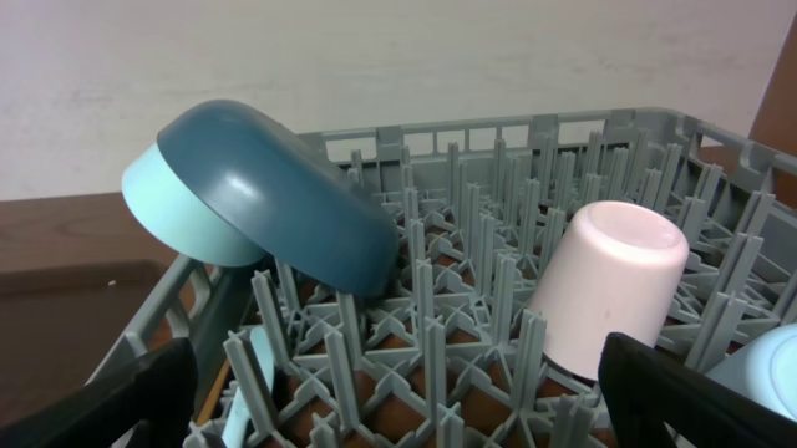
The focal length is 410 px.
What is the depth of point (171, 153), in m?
0.24
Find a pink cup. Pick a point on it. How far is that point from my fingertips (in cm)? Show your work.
Where the fingertips would meet: at (393, 370), depth ≈ 9.5 cm
Pink cup: at (610, 279), depth ≈ 20.4 cm
Forward = object depth - fingertip depth = 20.4 - 9.5 = 10.9 cm
Right of the fingertips ≈ 11.0 cm
Down from the fingertips ≈ -0.6 cm
Straight-line distance = sqrt(forward^2 + right^2 + down^2) = sqrt(10.9^2 + 11.0^2 + (-0.6)^2) = 15.5 cm
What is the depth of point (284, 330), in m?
0.28
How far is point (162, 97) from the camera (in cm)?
55.7
